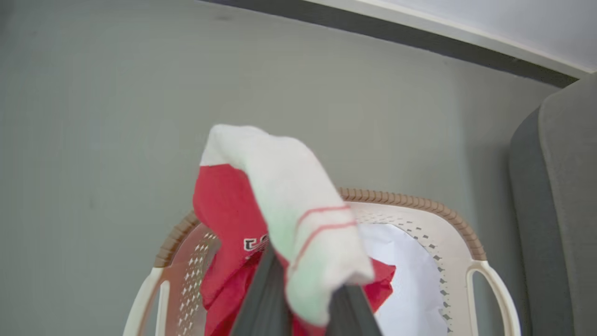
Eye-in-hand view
**how far away is pixel (x=61, y=171) from the camera in this shot
Use metres.**
Roughly 0.300 m

**Estimate the camera's range to pixel (x=461, y=263). Use metres.**
Roughly 0.236 m

**What's the camera depth reading for pixel (x=491, y=13) in metres?**
Roughly 0.410 m

